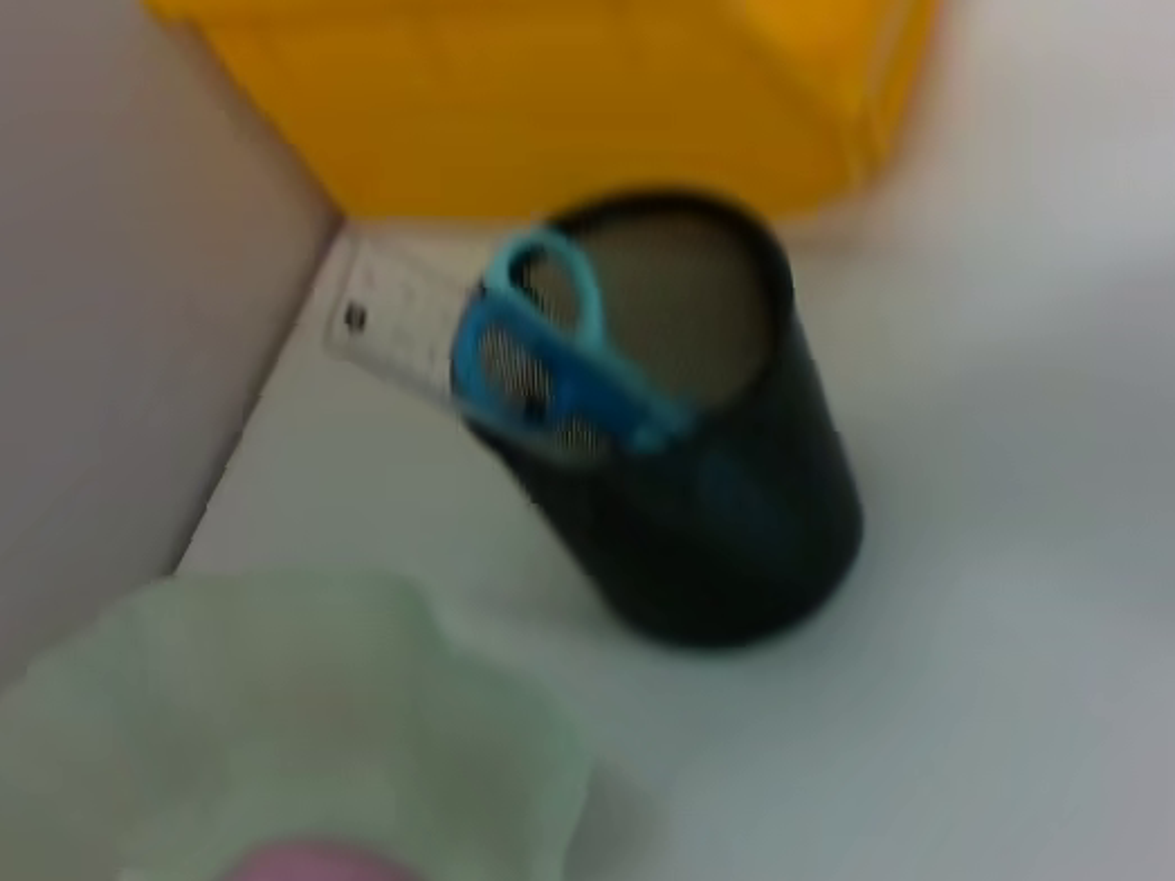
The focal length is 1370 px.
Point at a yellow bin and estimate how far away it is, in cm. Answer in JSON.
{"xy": [427, 106], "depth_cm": 44.1}
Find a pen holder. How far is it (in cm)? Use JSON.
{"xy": [717, 540], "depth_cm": 33.1}
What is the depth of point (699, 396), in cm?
36.8
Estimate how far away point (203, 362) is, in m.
0.476
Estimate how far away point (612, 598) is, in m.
0.374
